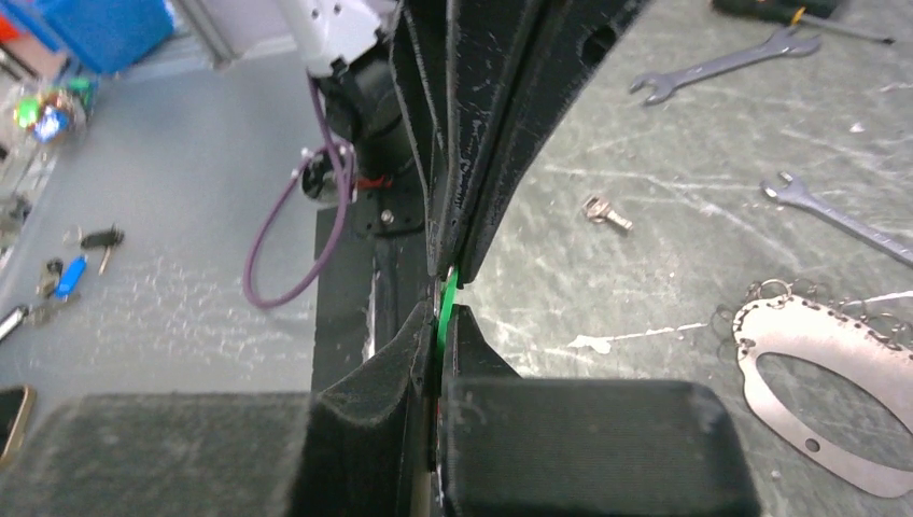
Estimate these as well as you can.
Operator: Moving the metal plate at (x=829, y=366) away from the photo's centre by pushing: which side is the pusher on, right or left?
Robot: Left.
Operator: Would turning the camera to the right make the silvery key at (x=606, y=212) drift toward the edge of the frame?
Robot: No.
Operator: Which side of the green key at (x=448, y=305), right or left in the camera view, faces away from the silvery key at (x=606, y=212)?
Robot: Left.
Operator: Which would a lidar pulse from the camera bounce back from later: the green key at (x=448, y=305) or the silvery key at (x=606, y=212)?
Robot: The silvery key.
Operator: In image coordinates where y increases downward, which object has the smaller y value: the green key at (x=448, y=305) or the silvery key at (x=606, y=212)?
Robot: The silvery key.
